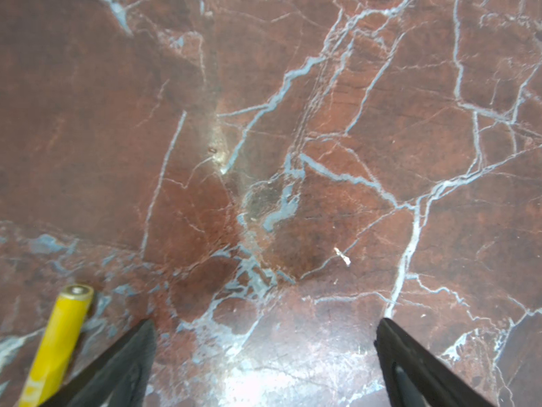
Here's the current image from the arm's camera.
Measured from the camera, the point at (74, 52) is 8.5 centimeters away.
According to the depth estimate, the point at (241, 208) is 10.4 centimeters from the camera.
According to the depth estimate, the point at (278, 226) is 10.9 centimeters from the camera.
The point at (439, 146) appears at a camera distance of 13.1 centimeters.
